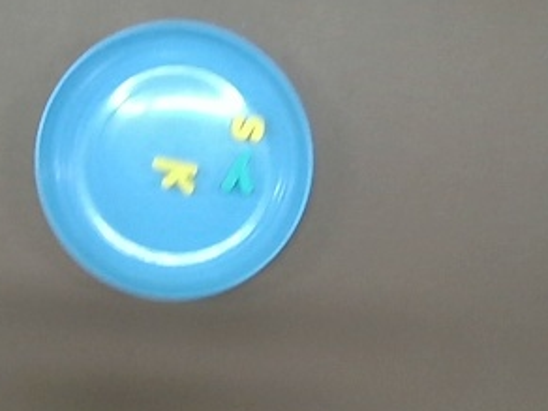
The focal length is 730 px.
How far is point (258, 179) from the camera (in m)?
0.536
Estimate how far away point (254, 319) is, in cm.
55.0
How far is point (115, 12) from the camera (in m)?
0.532
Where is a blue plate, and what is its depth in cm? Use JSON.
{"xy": [173, 154], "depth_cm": 53.4}
